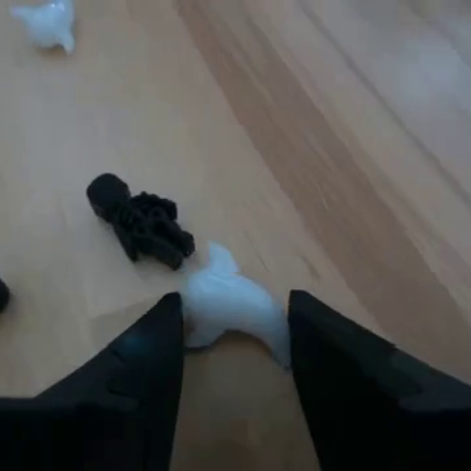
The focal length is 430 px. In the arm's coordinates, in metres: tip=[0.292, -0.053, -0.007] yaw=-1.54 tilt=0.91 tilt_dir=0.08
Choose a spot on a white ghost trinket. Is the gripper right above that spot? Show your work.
White ghost trinket: at (228, 308)
Spot straight below the gripper: (233, 310)
Error right in the image ≈ -0.001 m
Error up in the image ≈ -0.001 m
Image right, in the arm's axes = (cos(yaw), sin(yaw)) = (cos(-1.54), sin(-1.54)) = (0.031, -1.000)
Image up, in the arm's axes = (-sin(yaw), cos(yaw)) = (1.000, 0.031)
Move = error right × image right + error up × image up = -0.001 × (0.031, -1.000) + (-0.001) × (1.000, 0.031) = (-0.001, 0.001) m
Target = tip + move = (0.292, -0.053) + (-0.001, 0.001) = (0.291, -0.052) m
Length of the move = √((-0.001)² + 0.001²) = 0.001 m
Lined up (within 0.02 m)? 0.001 < 0.02, so yes
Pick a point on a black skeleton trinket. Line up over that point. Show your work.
Black skeleton trinket: at (143, 220)
Spot straight below the gripper: (233, 310)
Error right in the image ≈ -0.023 m
Error up in the image ≈ 0.024 m
Image right, in the arm's axes = (cos(yaw), sin(yaw)) = (cos(-1.54), sin(-1.54)) = (0.031, -1.000)
Image up, in the arm's axes = (-sin(yaw), cos(yaw)) = (1.000, 0.031)
Move = error right × image right + error up × image up = -0.023 × (0.031, -1.000) + 0.024 × (1.000, 0.031) = (0.023, 0.024) m
Target = tip + move = (0.292, -0.053) + (0.023, 0.024) = (0.315, -0.029) m
Length of the move = √(0.023² + 0.024²) = 0.033 m
Lined up before the move (within 0.02 m)? 0.033 ≥ 0.02, so no
